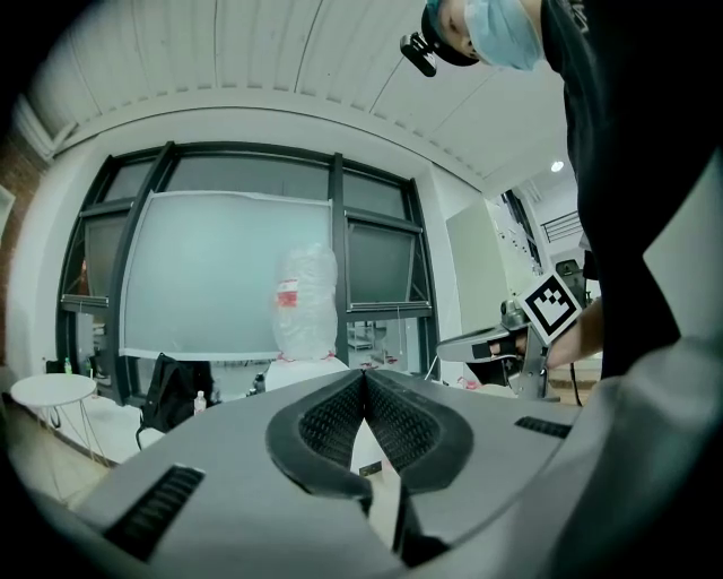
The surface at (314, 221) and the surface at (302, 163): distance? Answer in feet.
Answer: 2.5ft
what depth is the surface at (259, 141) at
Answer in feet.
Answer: 3.9ft
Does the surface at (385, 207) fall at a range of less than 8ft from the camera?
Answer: yes
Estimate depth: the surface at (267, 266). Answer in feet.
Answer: 3.8ft
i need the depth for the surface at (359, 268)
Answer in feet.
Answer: 5.0ft
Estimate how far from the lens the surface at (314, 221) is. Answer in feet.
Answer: 4.5ft
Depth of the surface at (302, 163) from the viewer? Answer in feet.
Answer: 4.8ft
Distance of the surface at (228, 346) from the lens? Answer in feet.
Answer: 3.1ft
